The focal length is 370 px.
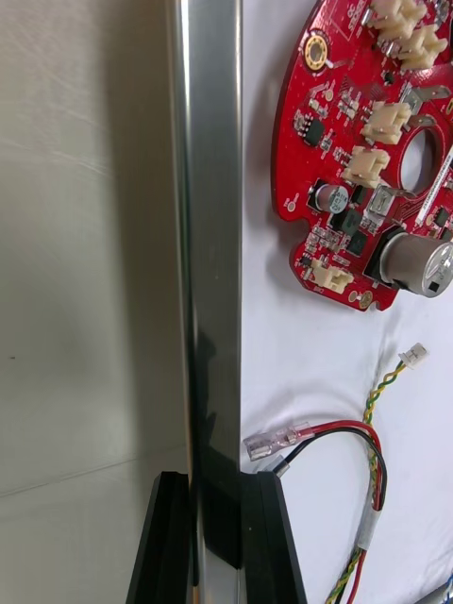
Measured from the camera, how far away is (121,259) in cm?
10.5

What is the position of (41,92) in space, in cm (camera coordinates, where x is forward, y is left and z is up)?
(8.6, 4.1, 4.9)

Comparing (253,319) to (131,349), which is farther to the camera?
(253,319)

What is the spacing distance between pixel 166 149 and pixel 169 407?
0.081 meters

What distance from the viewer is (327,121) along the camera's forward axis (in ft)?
0.377

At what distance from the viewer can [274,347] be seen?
0.477ft

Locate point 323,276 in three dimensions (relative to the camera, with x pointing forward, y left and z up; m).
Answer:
(0.130, -0.037, 0.009)

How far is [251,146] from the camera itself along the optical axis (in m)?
0.117

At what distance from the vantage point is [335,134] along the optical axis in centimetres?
11.7

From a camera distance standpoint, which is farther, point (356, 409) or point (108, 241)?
point (356, 409)

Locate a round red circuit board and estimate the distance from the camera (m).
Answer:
[364, 160], 0.120 m

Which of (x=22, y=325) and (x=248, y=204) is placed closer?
(x=22, y=325)

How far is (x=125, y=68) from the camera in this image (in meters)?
0.091

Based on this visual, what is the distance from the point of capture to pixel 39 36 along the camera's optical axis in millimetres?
83

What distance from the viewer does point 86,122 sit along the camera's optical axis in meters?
0.091

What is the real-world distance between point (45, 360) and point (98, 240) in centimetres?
3.8

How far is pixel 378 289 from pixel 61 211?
0.381 feet
